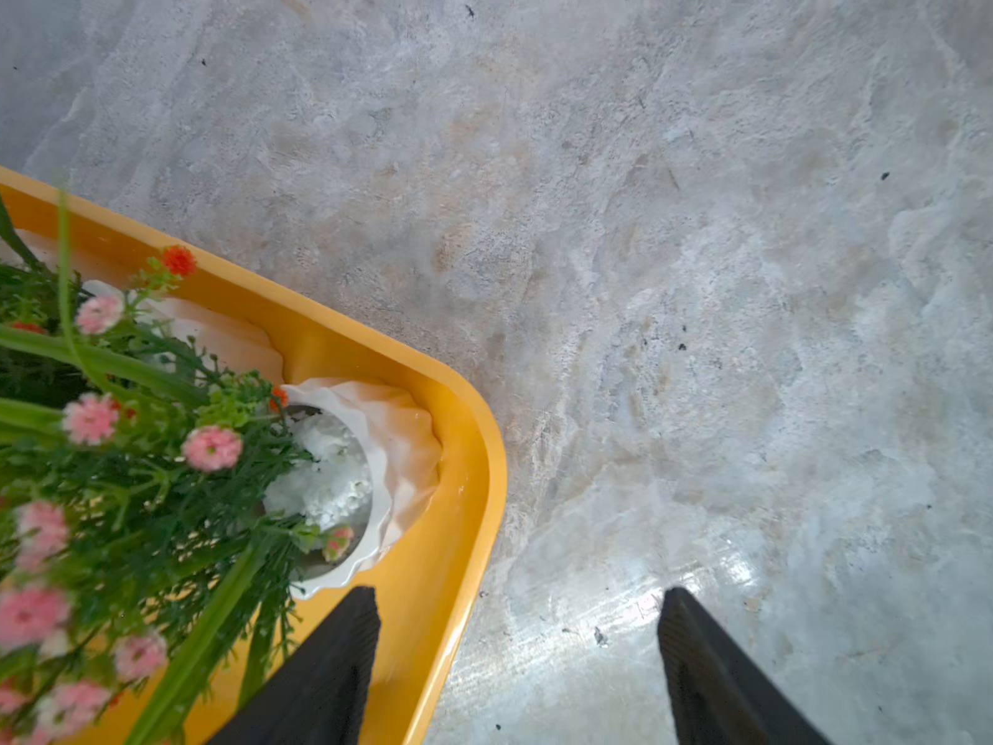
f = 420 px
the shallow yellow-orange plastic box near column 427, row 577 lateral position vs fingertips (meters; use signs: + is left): 0.059
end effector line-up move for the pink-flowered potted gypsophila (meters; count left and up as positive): 0.109, 0.030
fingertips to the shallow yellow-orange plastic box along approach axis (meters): 0.110
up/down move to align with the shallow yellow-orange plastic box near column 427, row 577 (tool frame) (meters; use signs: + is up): -0.126
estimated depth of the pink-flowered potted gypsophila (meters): 0.103
